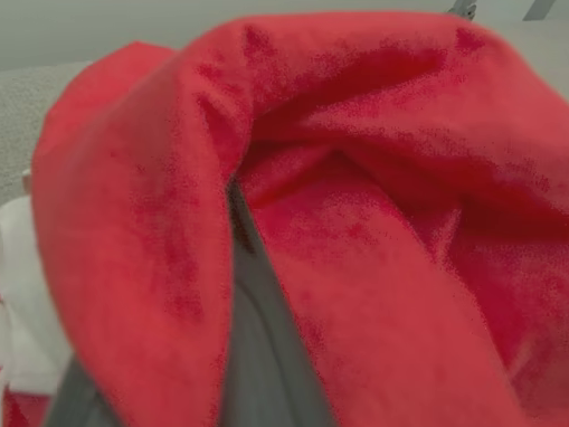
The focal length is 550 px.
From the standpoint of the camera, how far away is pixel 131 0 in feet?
2.028

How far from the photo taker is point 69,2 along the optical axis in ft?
1.861

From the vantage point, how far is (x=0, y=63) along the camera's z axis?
0.565 meters

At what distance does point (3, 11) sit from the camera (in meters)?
0.524

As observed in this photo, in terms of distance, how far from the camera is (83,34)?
610 mm

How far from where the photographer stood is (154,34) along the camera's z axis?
0.678m
